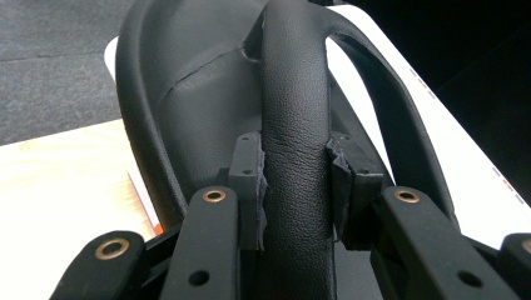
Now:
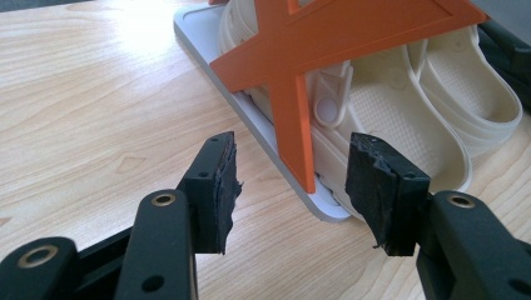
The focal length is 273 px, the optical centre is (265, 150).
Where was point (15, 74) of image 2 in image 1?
out of view
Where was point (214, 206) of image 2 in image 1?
on the gripper
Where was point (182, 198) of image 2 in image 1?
on the gripper
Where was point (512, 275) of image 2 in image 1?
on the gripper
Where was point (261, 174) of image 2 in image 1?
out of view
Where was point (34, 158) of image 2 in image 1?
out of view
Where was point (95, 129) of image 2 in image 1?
out of view
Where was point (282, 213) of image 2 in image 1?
out of view
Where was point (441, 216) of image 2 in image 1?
on the gripper
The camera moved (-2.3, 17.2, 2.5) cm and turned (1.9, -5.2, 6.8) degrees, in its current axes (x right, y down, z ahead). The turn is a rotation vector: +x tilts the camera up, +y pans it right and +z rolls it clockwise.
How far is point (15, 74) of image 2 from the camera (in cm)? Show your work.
Same point in image 1: out of view, so can't triangulate
Depth ≈ 21.4 cm
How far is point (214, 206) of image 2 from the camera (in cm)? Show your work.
Same point in image 1: it moves with the camera, so can't triangulate
Depth ≈ 7.9 cm
